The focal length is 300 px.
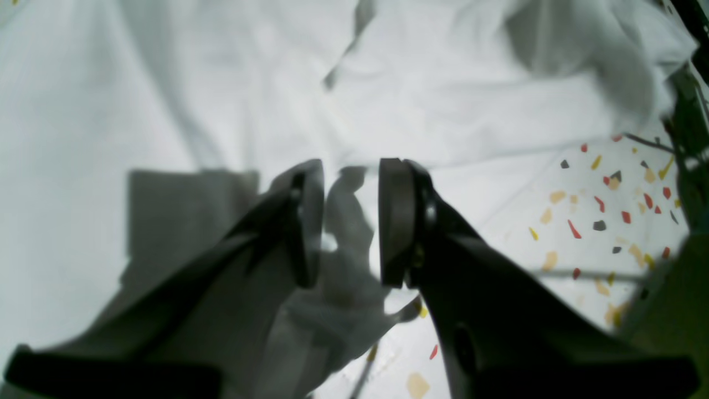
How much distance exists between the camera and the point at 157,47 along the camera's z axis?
14.3cm

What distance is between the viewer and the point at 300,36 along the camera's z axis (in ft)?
0.53

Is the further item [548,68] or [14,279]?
[548,68]

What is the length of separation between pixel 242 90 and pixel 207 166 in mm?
42

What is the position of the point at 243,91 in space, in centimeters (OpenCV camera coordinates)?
(-5.8, -5.6, 15.1)

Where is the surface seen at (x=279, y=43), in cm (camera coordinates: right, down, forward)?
(-4.2, -8.4, 15.8)

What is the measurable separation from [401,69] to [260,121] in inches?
3.25

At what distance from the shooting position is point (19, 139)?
0.13 meters

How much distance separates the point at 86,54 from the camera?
136 mm

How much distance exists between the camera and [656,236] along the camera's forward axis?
0.21 meters

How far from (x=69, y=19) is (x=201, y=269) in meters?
0.16

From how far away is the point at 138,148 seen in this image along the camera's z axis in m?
0.14

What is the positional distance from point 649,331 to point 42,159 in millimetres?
352

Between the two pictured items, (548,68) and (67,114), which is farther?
(548,68)

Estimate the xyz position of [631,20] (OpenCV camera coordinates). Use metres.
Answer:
(0.197, -0.133, 0.215)

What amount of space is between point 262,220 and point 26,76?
0.14m

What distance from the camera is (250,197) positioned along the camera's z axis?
0.475 ft

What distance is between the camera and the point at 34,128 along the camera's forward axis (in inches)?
5.03

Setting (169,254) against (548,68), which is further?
(548,68)

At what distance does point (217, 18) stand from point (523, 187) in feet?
0.65

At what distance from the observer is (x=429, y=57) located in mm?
175
